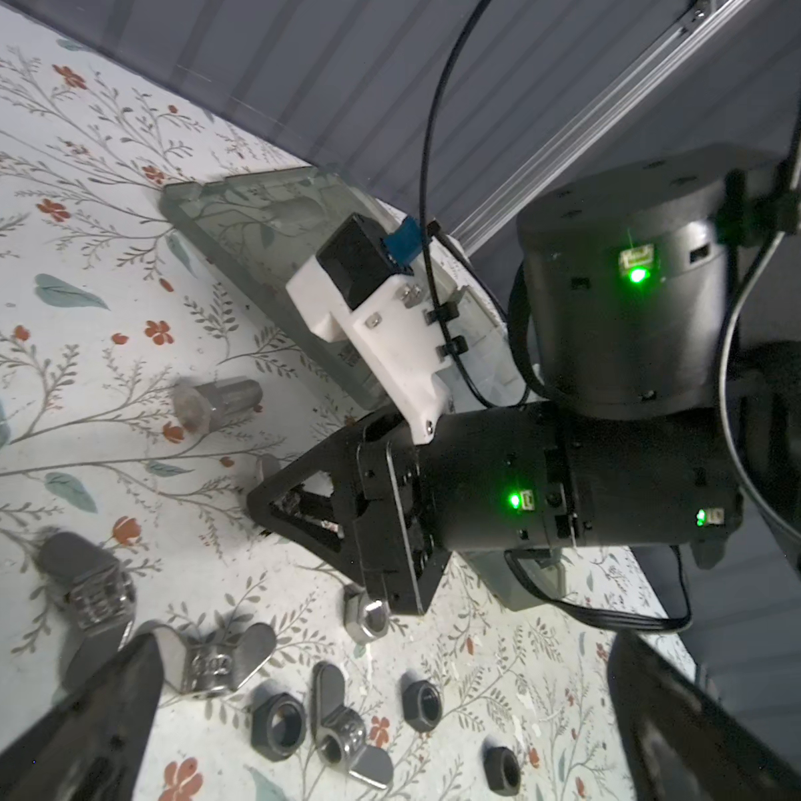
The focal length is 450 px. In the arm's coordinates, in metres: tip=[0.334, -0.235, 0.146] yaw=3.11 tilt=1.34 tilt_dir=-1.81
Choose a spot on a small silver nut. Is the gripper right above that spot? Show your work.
Small silver nut: at (368, 629)
Going straight down, the gripper lands at: (136, 762)
Offset right in the image: about 0.097 m
Offset up in the image: about 0.063 m
Image right, in the arm's axes = (cos(yaw), sin(yaw)) = (cos(3.11), sin(3.11)) = (-1.000, 0.032)
Image up, in the arm's axes = (-sin(yaw), cos(yaw)) = (-0.032, -1.000)
Move = offset right * image right + offset up * image up = 0.097 * (-1.000, 0.032) + 0.063 * (-0.032, -1.000) = (-0.099, -0.060) m
New position = tip + move = (0.334, -0.235) + (-0.099, -0.060) = (0.235, -0.295) m
Length of the move = sqrt((-0.099)^2 + (-0.060)^2) = 0.116 m
Lined up (within 0.02 m)? 0.116 >= 0.02, so no
